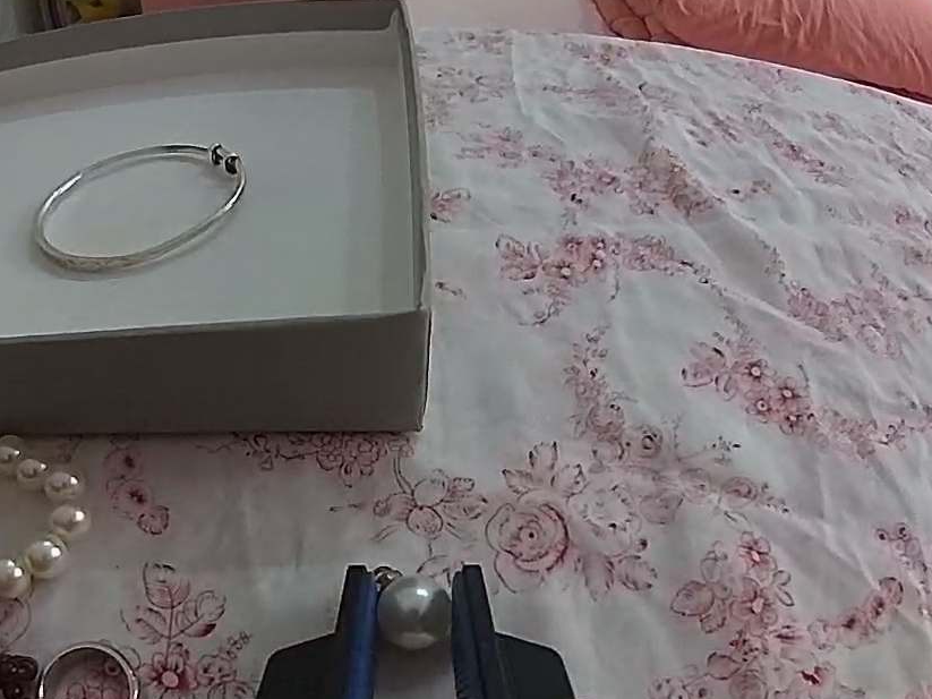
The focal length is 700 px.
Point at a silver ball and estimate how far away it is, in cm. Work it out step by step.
Pixel: (412, 607)
Opposite edges: (414, 573), (414, 649)
Size in the image = 649 − 573 = 76 px
Real size ≈ 1.4 cm
Depth = focal length × real size / size in the image = 700 × 1.4 / 76 = 12.9 cm
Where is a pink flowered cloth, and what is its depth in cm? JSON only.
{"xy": [809, 423], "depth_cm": 16.2}
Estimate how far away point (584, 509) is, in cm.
14.5
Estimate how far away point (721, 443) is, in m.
0.156
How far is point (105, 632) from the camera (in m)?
0.124
